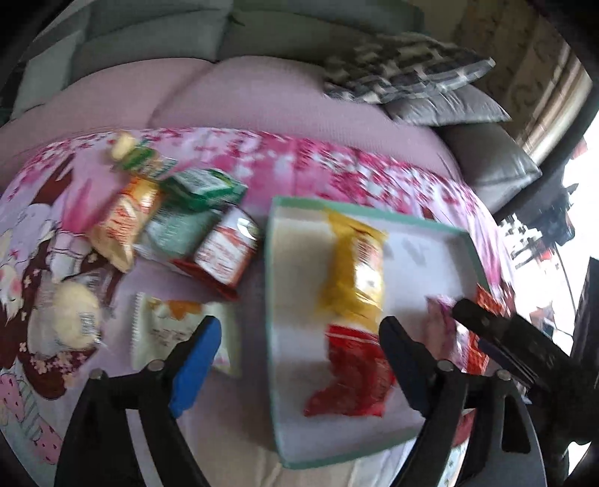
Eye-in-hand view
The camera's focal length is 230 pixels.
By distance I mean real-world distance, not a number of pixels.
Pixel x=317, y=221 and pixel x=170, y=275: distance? 6.3 in
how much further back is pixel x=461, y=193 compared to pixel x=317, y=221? 5.6 in
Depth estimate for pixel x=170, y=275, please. 7.2 in
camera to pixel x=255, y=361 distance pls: 6.6 in
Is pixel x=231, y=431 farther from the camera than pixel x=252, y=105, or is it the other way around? pixel x=252, y=105
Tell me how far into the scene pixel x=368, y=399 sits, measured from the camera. 4.9 in
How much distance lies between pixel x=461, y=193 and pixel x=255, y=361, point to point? 19.4 in
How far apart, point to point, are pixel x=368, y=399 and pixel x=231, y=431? 4.2 in
